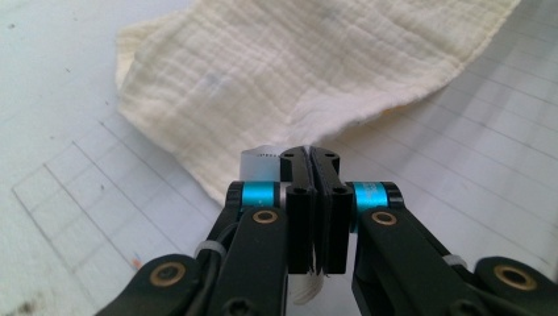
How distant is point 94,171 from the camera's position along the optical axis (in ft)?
0.542

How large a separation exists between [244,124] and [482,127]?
0.138 metres

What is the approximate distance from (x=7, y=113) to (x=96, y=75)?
0.062m

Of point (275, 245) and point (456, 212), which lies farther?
point (456, 212)

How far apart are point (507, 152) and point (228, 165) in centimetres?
15.3

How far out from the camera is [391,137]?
0.540ft

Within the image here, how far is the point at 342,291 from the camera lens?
0.116 m

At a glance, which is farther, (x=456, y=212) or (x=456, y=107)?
(x=456, y=107)

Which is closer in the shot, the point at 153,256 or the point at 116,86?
the point at 153,256

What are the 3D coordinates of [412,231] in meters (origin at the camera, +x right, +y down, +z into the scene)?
(0.031, 0.017, 0.066)

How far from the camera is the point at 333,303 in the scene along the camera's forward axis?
0.357ft

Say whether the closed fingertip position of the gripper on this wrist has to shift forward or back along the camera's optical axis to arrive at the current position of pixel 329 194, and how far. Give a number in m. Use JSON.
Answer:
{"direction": "back", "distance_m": 0.035}

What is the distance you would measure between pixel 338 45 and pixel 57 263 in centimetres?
19.9

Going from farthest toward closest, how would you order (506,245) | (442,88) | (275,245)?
(442,88) > (506,245) > (275,245)

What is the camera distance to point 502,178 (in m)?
0.147

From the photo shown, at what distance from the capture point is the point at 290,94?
0.178 m

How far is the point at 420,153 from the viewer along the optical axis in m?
0.158

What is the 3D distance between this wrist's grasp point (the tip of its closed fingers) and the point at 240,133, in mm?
64

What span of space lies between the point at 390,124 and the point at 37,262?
0.656ft

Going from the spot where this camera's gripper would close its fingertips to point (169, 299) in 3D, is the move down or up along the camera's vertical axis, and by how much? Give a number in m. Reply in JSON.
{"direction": "down", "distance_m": 0.018}

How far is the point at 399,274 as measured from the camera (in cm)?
5.4

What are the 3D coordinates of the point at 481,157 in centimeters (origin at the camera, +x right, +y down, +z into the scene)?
(11.0, 0.0, 15.4)

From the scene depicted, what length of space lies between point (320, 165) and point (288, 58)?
0.112 metres

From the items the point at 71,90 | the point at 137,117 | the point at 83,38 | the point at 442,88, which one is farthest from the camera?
the point at 83,38

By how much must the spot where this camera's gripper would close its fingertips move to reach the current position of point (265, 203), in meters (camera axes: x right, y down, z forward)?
(-0.014, 0.006, -0.029)

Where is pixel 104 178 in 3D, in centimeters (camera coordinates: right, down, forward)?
(-10.0, 1.2, 16.2)

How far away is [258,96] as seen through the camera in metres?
0.172
